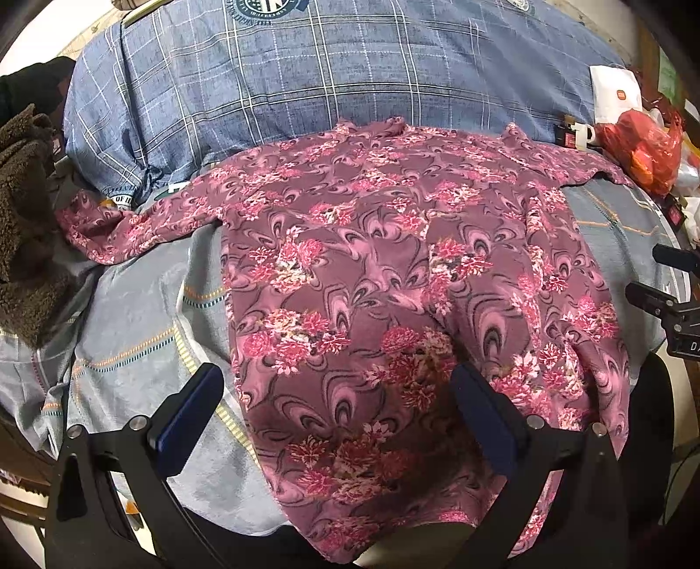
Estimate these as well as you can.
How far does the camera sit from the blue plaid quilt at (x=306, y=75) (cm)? 35.9 centimeters.
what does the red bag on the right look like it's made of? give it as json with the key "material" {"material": "plastic"}
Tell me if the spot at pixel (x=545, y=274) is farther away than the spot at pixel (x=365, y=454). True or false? True.
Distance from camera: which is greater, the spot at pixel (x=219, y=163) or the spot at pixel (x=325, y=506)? The spot at pixel (x=219, y=163).
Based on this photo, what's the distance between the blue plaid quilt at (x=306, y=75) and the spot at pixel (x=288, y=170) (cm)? 20.9 centimeters.
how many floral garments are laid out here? just one
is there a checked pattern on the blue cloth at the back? yes, the blue cloth has a checked pattern of pale lines.
